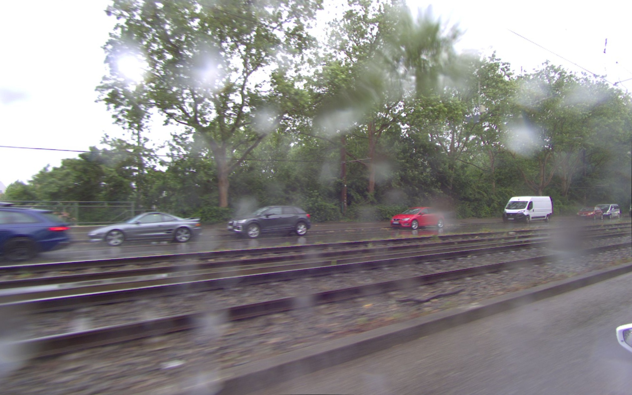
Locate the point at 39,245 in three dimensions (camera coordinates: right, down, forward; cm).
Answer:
(-760, 119, 881)

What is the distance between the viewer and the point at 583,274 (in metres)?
6.10

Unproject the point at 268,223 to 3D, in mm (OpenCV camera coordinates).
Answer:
(-2388, 1123, 15627)

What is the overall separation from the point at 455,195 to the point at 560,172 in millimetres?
30429

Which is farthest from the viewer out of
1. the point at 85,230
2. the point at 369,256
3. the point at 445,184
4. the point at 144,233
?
the point at 445,184

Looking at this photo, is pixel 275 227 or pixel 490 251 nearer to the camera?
pixel 490 251

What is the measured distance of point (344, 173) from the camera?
28.5 m

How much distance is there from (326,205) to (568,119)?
38.1 metres

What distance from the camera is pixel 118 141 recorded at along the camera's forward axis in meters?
21.4

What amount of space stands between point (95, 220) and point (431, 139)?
27.3 metres

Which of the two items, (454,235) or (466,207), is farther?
(466,207)

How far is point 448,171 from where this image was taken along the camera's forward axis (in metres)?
29.8

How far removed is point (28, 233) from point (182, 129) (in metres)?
15.8

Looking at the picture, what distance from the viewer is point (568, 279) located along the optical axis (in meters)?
5.84

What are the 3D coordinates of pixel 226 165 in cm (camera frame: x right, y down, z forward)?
(-620, -228, 2196)

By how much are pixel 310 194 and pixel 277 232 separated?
24.6ft

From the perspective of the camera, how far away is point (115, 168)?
22.1 meters

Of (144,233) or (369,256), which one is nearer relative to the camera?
(369,256)

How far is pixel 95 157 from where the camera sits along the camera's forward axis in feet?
59.7

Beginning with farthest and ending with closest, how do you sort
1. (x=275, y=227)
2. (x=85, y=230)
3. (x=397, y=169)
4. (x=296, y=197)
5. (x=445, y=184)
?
(x=445, y=184), (x=397, y=169), (x=296, y=197), (x=275, y=227), (x=85, y=230)

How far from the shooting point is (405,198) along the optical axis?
29.8 m

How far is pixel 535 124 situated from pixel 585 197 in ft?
90.3

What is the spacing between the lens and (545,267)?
716 centimetres
